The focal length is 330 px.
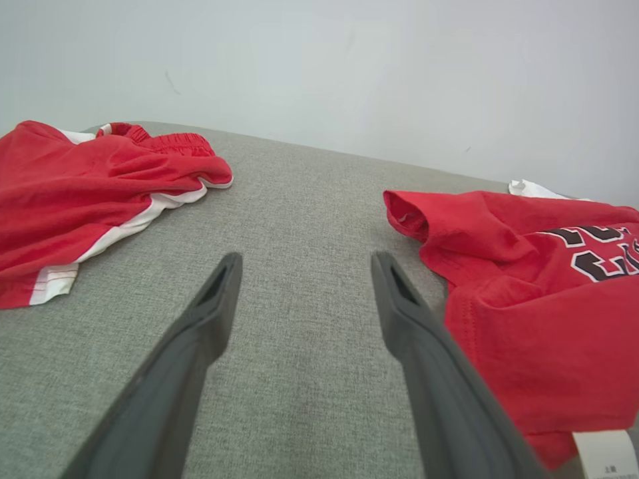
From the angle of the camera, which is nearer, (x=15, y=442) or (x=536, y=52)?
(x=15, y=442)

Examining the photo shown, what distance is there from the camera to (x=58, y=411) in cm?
14.0

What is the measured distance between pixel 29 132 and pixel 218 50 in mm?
357

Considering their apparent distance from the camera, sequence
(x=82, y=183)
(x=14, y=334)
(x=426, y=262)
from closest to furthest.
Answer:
(x=14, y=334)
(x=82, y=183)
(x=426, y=262)

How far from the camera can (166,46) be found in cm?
54.2

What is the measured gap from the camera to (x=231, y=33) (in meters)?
0.536

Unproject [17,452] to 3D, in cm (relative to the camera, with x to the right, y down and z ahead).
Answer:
(-13.7, 9.7, 12.6)

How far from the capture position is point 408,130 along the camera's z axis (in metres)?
0.617

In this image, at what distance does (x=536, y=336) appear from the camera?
0.589 feet

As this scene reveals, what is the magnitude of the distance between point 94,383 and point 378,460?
0.484 ft

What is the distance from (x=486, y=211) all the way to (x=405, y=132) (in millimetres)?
404

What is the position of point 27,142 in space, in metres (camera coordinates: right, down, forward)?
(-0.280, -0.094, 0.285)

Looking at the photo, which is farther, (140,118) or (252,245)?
(140,118)

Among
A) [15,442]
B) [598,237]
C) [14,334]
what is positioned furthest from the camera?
[598,237]

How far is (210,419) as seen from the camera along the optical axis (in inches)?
5.94

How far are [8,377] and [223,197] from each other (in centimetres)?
19.4

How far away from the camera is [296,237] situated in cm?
25.8

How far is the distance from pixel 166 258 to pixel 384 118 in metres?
0.507

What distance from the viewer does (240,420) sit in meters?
0.153

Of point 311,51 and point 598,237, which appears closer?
point 598,237

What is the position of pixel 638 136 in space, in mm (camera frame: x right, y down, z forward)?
(597, -193, 607)

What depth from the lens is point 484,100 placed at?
586 mm

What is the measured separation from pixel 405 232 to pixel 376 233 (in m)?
0.037
